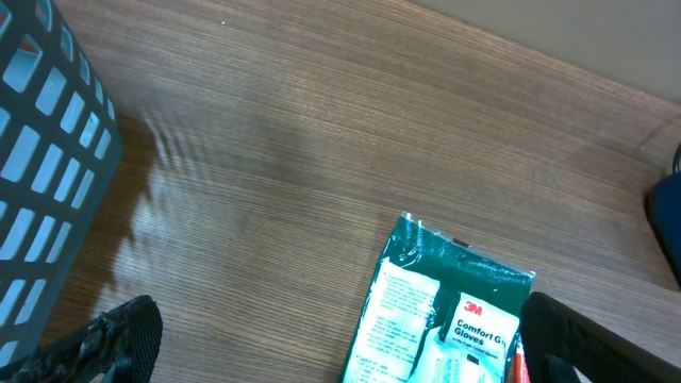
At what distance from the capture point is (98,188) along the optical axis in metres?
0.262

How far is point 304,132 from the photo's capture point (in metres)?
0.328

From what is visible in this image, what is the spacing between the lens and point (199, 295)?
27.3 centimetres

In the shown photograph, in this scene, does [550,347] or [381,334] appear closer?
[550,347]

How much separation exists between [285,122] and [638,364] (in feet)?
0.989

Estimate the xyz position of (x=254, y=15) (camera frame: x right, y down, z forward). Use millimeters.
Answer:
(-90, -183, 355)

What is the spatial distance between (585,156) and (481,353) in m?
0.247

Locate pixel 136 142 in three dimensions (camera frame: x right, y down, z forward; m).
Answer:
(-0.178, -0.044, 0.299)

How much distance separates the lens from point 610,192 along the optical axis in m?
0.367

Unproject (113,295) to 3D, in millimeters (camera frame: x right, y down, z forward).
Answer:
(-175, 79, 262)

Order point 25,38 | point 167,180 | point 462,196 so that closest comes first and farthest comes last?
point 25,38 < point 167,180 < point 462,196

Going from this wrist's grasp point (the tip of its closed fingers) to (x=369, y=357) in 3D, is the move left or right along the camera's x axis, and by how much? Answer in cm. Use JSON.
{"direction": "right", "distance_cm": 2.3}

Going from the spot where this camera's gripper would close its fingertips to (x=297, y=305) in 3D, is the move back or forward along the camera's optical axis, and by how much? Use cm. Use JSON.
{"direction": "forward", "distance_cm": 18.8}

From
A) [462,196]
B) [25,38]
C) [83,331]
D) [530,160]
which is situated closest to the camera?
[83,331]

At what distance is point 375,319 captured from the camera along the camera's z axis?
27.9cm

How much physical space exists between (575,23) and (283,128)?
0.326 m

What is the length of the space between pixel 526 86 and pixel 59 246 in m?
0.454

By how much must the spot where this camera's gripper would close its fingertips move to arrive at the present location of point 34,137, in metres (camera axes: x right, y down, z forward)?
(-0.155, -0.061, 0.078)

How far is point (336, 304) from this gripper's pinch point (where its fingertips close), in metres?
0.203

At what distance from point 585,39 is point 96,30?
502mm

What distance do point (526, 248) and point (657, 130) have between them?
0.789ft

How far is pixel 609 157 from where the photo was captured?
1.246ft

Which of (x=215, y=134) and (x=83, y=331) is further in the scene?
(x=215, y=134)

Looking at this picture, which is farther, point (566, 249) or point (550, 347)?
point (566, 249)

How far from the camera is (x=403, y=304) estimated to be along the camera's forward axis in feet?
0.932

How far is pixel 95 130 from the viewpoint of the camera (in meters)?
0.231

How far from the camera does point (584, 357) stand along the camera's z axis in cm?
7.0
